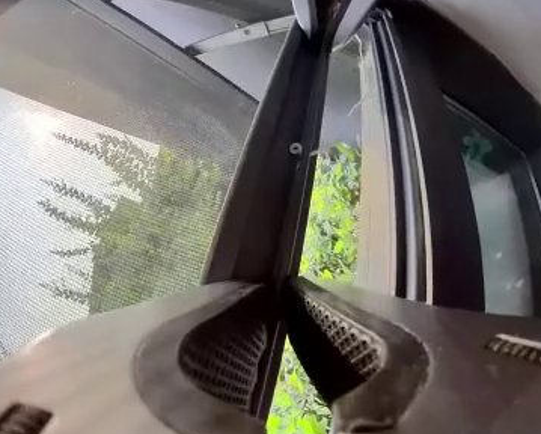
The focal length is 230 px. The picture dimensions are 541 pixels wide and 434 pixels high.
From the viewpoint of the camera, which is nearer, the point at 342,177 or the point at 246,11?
the point at 246,11

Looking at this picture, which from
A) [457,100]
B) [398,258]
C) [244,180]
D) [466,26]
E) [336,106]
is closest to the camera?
[244,180]

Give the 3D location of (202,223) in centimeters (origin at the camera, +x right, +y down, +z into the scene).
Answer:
(-13.1, 1.5, 44.2)

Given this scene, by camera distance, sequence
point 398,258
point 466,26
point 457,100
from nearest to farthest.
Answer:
1. point 398,258
2. point 466,26
3. point 457,100

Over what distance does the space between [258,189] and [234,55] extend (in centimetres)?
44.4

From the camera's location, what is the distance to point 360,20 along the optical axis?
0.140 m

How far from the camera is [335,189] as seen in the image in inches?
22.29

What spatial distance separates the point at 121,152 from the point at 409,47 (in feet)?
1.635

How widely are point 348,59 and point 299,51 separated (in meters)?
0.338

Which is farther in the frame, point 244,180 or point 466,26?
point 466,26

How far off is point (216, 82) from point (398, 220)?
0.479 meters

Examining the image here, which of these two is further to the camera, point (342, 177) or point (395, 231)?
point (342, 177)

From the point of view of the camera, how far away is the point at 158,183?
1.315 feet

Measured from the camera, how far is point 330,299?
0.089m

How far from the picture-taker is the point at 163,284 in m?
0.386

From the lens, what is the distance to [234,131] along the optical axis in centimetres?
50.7

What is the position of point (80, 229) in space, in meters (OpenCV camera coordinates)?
(-0.303, 0.034, 0.316)

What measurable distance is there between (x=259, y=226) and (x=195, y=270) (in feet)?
1.116

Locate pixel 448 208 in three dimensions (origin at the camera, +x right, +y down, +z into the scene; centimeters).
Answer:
(14.1, -0.1, 15.4)

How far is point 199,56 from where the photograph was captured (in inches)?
16.30

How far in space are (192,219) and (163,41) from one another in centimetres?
38.0

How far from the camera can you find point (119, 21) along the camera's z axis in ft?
1.054

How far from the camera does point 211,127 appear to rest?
1.564 ft
